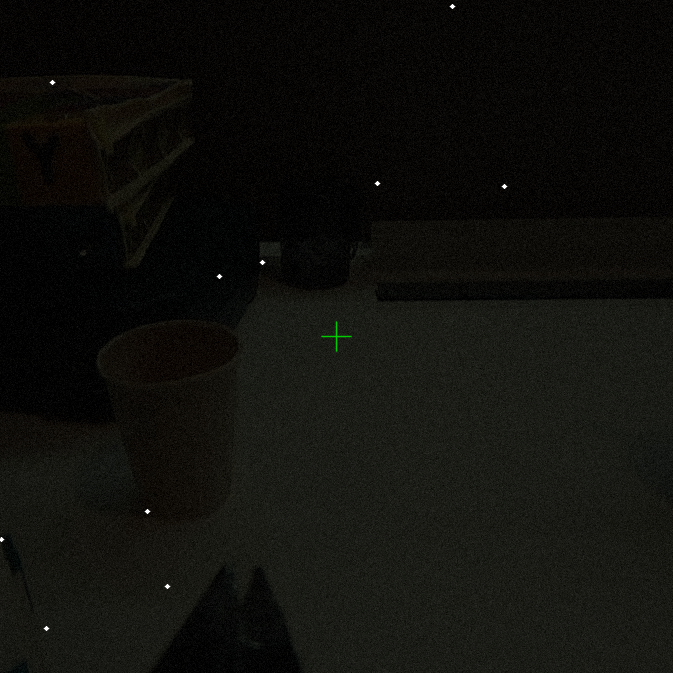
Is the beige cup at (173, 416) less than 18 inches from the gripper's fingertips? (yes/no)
Yes.
